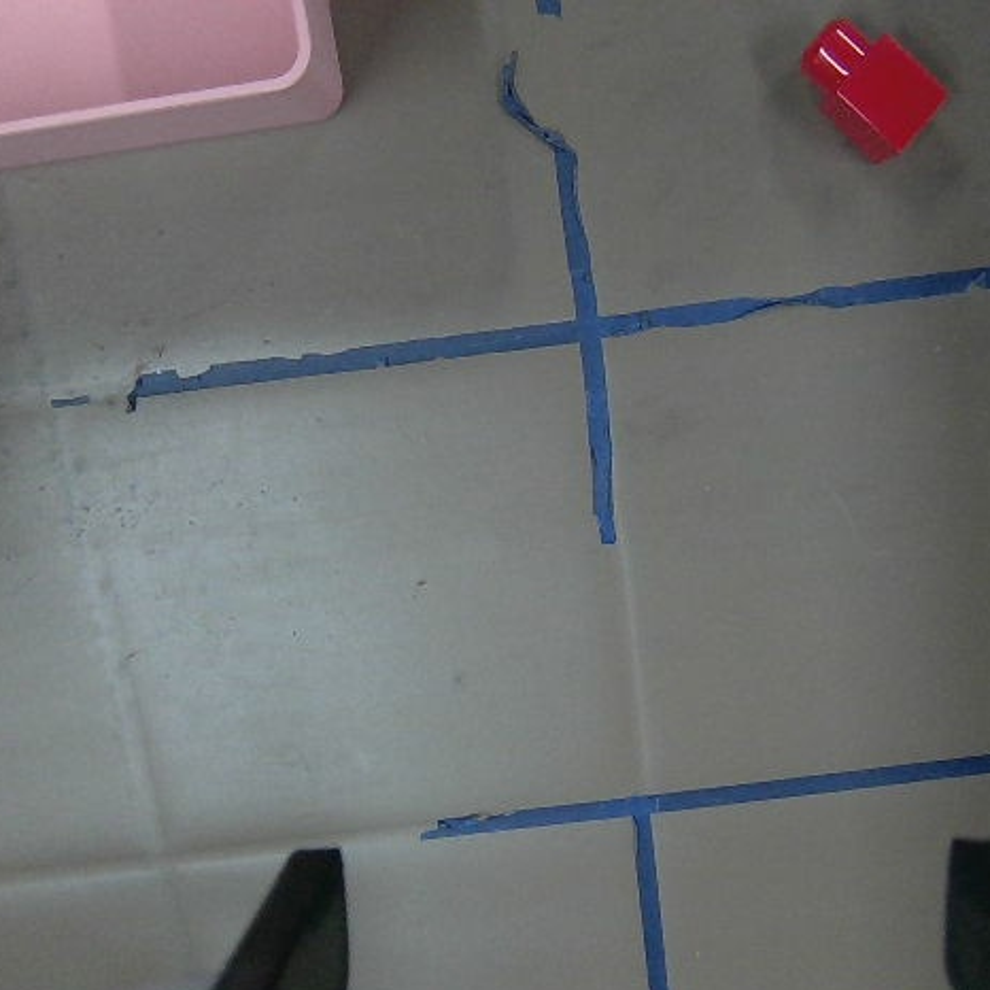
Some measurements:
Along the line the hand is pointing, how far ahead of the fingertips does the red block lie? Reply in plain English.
It's 270 millimetres.
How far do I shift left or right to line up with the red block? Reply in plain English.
117 millimetres right or so.
